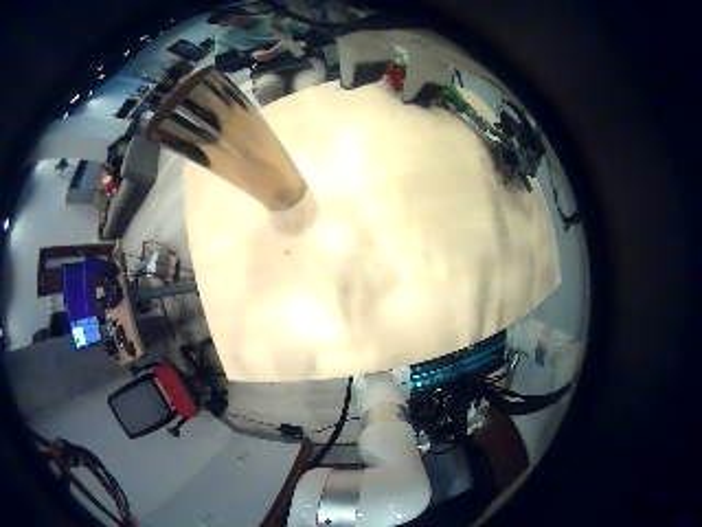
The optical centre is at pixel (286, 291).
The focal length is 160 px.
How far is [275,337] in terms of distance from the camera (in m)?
0.369

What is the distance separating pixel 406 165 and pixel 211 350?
5.822 feet

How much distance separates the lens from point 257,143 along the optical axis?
15.1 cm

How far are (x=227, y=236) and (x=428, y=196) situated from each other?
0.459 m

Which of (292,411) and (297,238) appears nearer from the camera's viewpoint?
(297,238)

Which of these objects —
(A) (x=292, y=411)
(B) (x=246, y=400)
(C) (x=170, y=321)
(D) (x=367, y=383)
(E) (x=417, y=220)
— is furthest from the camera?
(C) (x=170, y=321)

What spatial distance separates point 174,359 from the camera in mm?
1739

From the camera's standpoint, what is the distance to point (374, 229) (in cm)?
27.3

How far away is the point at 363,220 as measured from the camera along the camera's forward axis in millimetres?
278

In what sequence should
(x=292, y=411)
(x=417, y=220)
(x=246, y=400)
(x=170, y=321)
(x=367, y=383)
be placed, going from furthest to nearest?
(x=170, y=321), (x=246, y=400), (x=292, y=411), (x=367, y=383), (x=417, y=220)

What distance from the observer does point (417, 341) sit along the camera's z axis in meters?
0.262

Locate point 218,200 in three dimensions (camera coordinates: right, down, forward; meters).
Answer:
(-0.196, -0.249, 0.389)

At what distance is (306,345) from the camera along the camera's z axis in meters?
0.345

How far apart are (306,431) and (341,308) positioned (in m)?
1.510

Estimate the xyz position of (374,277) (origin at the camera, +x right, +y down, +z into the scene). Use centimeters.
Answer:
(15.4, -2.6, 28.3)

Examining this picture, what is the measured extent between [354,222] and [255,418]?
183.2 cm

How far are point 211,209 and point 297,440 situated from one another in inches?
71.01

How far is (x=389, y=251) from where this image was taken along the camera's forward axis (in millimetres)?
268

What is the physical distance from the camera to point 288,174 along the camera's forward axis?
235mm

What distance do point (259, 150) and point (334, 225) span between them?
0.190 m

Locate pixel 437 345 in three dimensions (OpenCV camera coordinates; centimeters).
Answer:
(29.3, 10.7, 24.6)

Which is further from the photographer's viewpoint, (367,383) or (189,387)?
(189,387)
